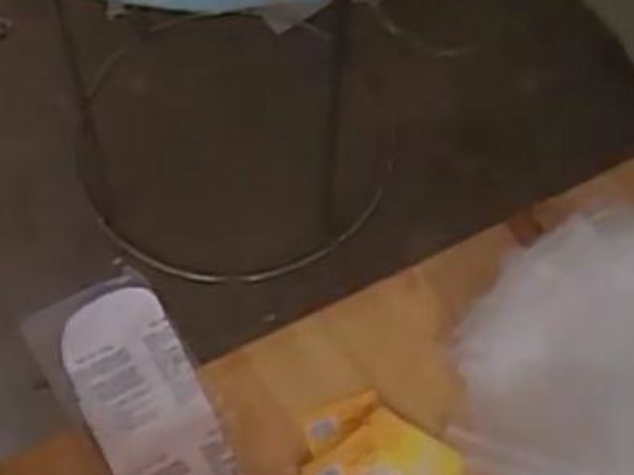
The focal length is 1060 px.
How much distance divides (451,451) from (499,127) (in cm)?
68.1

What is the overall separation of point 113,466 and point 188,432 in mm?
38

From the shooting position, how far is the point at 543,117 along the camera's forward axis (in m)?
1.11

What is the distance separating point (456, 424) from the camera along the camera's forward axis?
48.9 cm

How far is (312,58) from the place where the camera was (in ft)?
3.61

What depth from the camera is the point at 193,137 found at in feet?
3.61

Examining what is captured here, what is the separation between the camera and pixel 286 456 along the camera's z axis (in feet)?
1.58

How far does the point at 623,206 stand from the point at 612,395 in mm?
99

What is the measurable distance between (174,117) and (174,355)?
645 mm

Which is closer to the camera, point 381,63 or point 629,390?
point 629,390

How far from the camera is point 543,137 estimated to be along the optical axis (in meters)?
1.10

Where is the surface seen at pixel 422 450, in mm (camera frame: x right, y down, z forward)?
(48, 96, 481)

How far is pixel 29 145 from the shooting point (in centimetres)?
111.2

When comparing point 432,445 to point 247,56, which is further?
point 247,56

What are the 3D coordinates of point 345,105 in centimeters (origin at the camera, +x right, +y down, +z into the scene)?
(2.8, -13.2, 106.0)

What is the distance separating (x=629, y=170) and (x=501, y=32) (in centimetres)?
63.9

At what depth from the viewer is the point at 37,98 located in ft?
3.71

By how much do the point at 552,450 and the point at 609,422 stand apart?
0.088ft

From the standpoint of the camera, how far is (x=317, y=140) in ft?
3.50

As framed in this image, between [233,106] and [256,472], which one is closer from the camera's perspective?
[256,472]

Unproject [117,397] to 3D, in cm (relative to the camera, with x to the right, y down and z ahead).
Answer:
(-9.3, 7.4, 48.4)
